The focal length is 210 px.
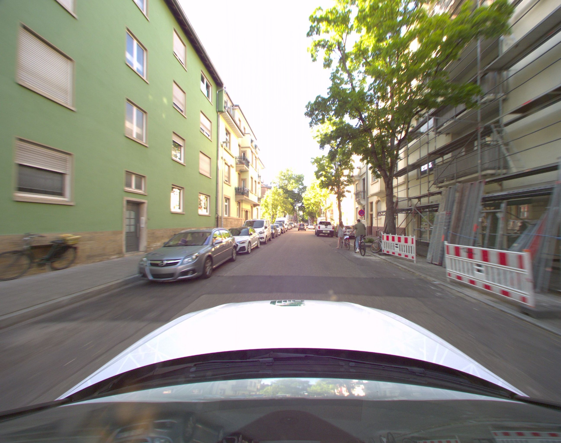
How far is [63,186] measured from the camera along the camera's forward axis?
6.59 metres

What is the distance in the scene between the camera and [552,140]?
5487 millimetres

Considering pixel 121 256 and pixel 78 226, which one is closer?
pixel 78 226

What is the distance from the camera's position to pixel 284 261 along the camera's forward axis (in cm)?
859

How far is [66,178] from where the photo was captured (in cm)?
665

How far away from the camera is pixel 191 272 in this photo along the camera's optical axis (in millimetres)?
5530

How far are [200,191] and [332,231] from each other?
15.0 m

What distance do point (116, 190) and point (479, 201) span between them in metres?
13.7

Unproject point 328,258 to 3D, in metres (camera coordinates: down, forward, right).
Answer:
(1.66, 9.26, 1.94)

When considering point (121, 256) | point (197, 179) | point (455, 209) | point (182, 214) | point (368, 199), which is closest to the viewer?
point (455, 209)

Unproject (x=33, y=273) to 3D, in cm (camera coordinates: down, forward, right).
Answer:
(141, 563, -674)

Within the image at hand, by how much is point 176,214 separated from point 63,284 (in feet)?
24.2

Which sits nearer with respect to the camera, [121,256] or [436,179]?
[121,256]

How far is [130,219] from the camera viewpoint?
923 cm

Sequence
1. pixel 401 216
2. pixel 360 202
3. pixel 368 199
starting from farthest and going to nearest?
pixel 360 202 > pixel 368 199 > pixel 401 216

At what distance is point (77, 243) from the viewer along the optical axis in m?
6.50

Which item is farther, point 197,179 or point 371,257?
point 197,179

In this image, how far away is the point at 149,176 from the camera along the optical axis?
32.8 feet

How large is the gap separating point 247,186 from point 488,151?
20964mm

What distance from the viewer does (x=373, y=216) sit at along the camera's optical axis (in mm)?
22589

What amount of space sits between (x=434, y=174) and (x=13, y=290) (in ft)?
51.5

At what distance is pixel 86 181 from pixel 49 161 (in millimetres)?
1045

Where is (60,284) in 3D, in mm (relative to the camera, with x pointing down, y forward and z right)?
(1525, 5049, -5397)
